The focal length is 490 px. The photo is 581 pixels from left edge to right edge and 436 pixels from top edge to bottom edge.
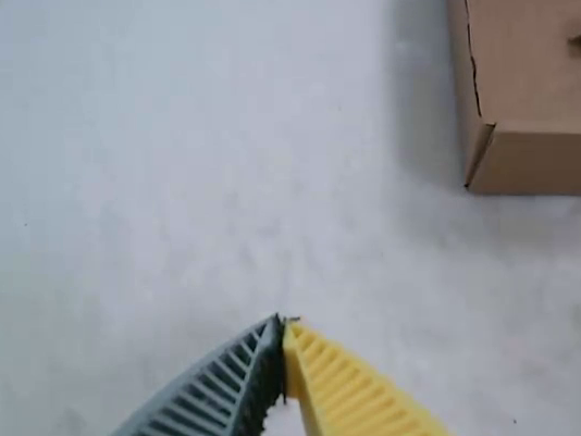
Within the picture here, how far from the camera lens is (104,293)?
19.8cm

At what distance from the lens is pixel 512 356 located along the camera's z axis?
0.167 meters

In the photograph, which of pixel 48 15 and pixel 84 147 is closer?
pixel 84 147

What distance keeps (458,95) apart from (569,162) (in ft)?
0.206

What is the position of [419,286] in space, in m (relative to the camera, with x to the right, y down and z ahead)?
(0.049, 0.026, 0.184)

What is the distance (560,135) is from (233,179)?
5.06 inches

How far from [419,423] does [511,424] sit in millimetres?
88

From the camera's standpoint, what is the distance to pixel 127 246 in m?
0.208

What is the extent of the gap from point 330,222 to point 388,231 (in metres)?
0.024

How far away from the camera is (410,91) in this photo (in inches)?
9.07

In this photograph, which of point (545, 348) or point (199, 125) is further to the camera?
point (199, 125)

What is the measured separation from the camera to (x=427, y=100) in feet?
0.744

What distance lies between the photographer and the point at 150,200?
0.714ft

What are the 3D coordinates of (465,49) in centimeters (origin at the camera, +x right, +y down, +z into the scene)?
(7.4, -7.2, 21.0)

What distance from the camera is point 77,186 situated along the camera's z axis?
0.226 m

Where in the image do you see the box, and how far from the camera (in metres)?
(547, 159), 0.174 metres

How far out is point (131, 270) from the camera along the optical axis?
0.662 ft

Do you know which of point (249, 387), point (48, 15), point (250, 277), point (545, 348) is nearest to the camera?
point (249, 387)
